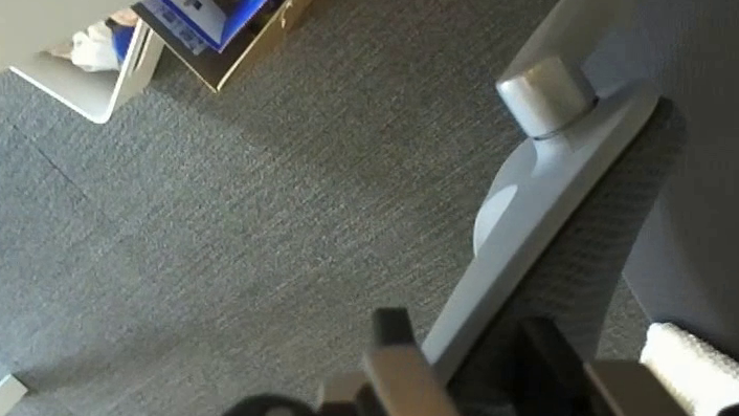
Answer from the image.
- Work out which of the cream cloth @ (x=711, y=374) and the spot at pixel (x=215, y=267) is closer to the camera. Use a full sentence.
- From the camera's viewpoint, the closer of the cream cloth @ (x=711, y=374) and the spot at pixel (x=215, y=267) is the cream cloth @ (x=711, y=374).
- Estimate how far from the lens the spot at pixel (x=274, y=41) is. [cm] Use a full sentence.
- The estimated depth of the spot at pixel (x=274, y=41) from the camera is 119.1 cm.
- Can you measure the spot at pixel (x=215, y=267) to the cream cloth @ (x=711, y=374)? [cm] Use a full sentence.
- Between the spot at pixel (x=215, y=267) and the cream cloth @ (x=711, y=374), the distance is 121.9 cm.
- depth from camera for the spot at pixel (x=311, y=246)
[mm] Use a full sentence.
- The spot at pixel (x=311, y=246) appears at a camera distance of 1473 mm.
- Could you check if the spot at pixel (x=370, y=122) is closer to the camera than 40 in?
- nope
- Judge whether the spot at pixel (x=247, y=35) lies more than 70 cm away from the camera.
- yep
